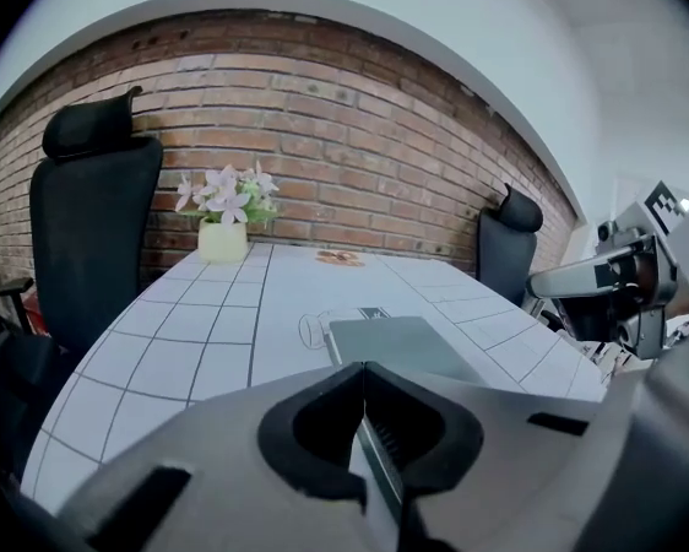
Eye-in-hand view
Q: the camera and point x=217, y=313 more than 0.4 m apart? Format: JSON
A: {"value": false}
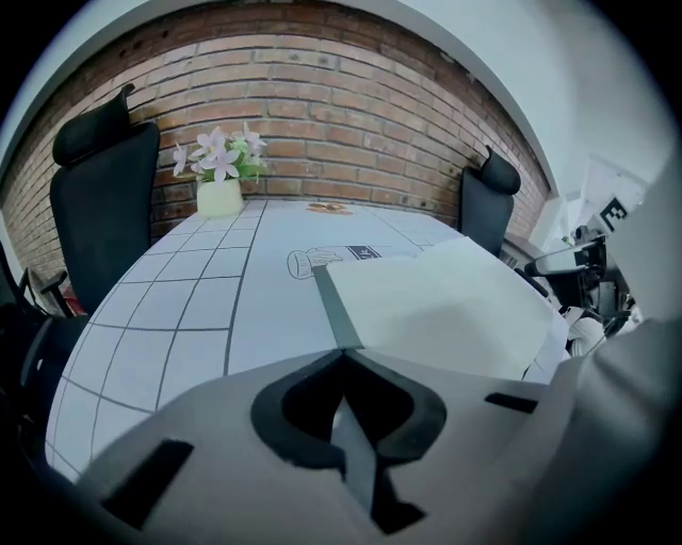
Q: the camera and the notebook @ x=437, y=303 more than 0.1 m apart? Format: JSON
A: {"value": true}
